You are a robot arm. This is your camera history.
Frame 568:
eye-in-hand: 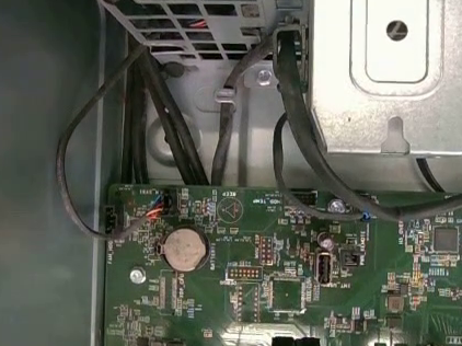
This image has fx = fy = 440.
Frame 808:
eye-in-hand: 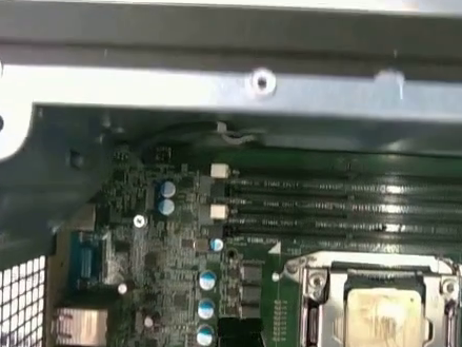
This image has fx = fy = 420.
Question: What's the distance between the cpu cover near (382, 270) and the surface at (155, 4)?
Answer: I'd say 19.1 centimeters.

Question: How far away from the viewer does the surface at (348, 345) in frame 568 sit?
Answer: The surface at (348, 345) in frame 568 sits about 19.7 centimeters away.

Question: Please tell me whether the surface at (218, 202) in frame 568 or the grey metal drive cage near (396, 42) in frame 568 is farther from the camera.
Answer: the surface at (218, 202) in frame 568

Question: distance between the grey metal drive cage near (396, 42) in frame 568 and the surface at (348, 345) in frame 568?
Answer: Looks like 14.1 centimeters.

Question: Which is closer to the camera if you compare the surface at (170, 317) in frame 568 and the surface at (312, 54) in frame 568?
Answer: The surface at (312, 54) in frame 568.

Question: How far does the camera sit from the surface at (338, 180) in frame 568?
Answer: It's 14.8 centimeters away.

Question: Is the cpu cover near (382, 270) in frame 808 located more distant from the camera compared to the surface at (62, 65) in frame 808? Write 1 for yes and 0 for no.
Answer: 1

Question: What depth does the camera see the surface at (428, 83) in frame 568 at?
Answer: 12.0 centimeters or so.

